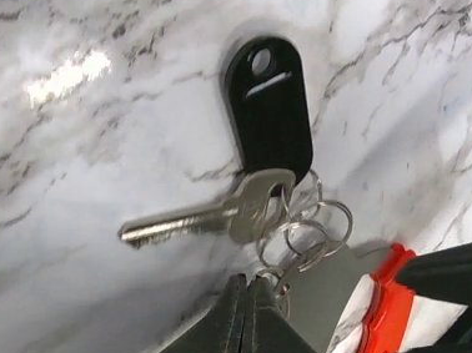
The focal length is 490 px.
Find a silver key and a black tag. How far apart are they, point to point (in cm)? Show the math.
Silver key: at (237, 215), depth ≈ 14.0 cm
Black tag: at (262, 82), depth ≈ 12.3 cm
Gap across the image ≈ 3.4 cm
Depth gap = 14.0 - 12.3 = 1.7 cm
Distance = √(gap across the image² + depth gap²) = √(3.4² + 1.7²) = 3.8 cm
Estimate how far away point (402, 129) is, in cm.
17.9
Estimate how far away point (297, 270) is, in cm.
17.0
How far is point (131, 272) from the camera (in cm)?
12.6
